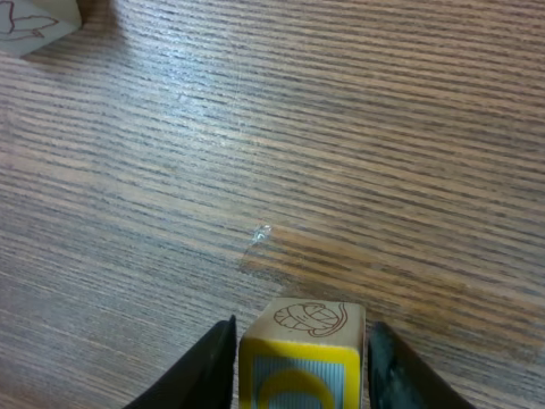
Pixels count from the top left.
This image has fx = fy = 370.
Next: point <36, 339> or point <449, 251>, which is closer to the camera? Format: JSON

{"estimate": "point <449, 251>"}

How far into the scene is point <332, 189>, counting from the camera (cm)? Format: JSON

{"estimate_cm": 11.0}

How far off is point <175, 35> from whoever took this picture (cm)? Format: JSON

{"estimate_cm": 12.1}

